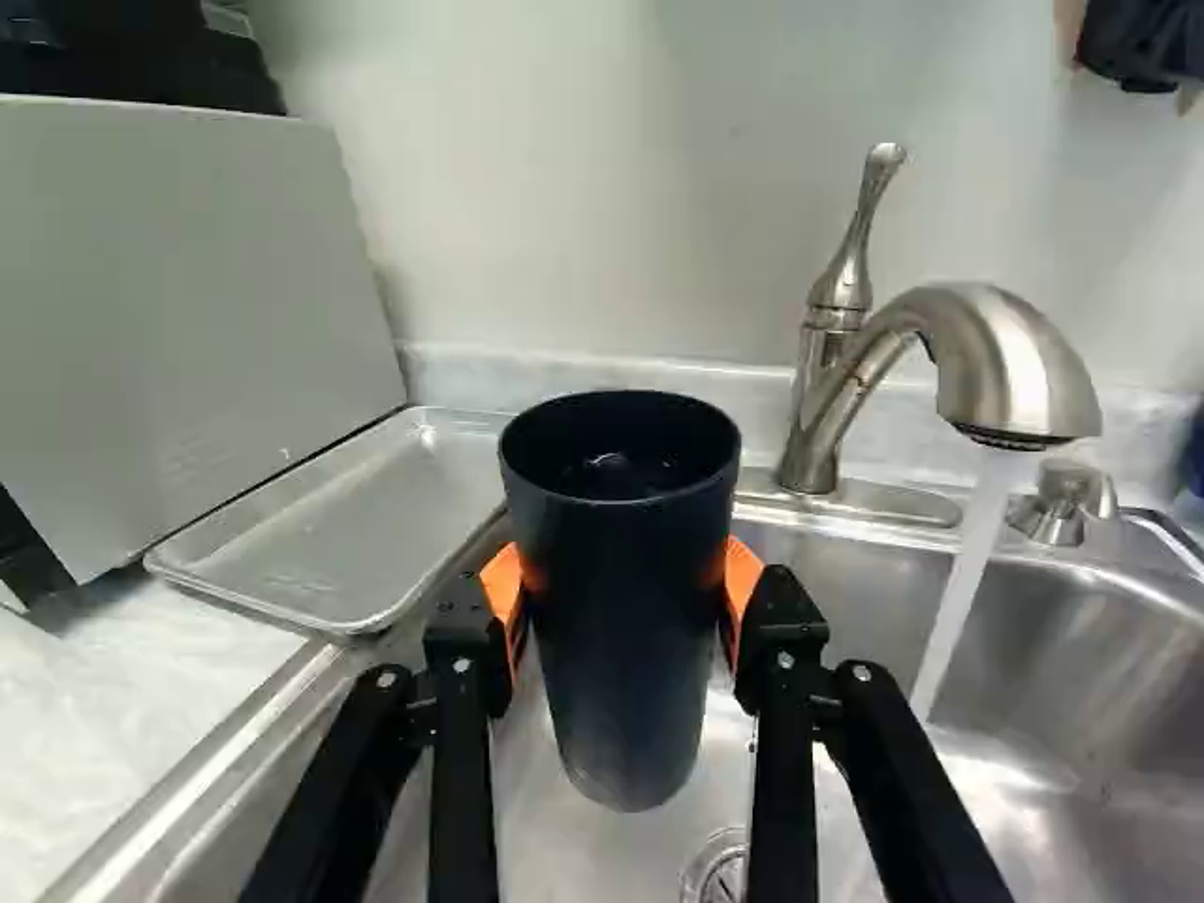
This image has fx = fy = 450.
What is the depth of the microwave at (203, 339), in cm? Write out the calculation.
Real span ≈ 31.3 cm
Edges: (203, 110), (203, 512)
Apparent span = 512 − 110 = 402 px
Depth = focal length × real span / apparent span = 450 × 31.3 / 402 = 35.0 cm
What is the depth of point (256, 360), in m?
0.392
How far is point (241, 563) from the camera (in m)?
0.359
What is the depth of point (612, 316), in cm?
50.6
